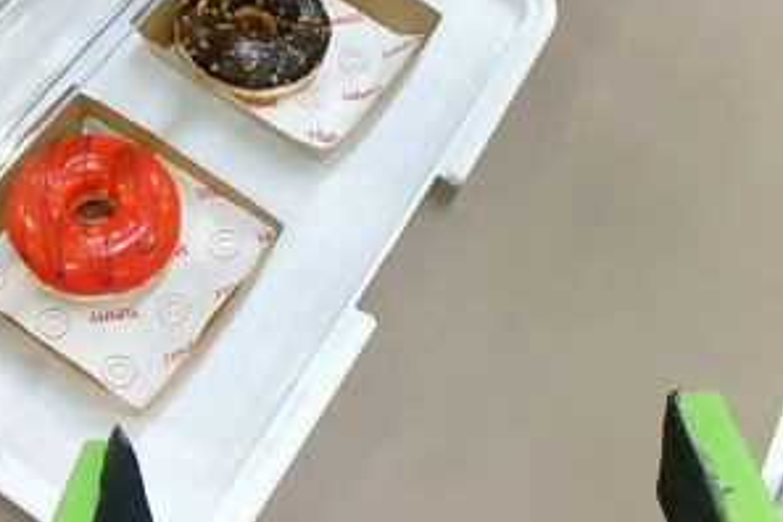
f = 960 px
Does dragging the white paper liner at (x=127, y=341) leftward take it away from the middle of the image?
yes
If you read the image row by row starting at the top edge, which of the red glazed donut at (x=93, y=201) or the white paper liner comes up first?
the red glazed donut
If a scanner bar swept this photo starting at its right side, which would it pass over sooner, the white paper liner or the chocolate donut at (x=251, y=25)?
the chocolate donut
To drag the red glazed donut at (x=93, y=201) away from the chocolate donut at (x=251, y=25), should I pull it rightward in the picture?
no
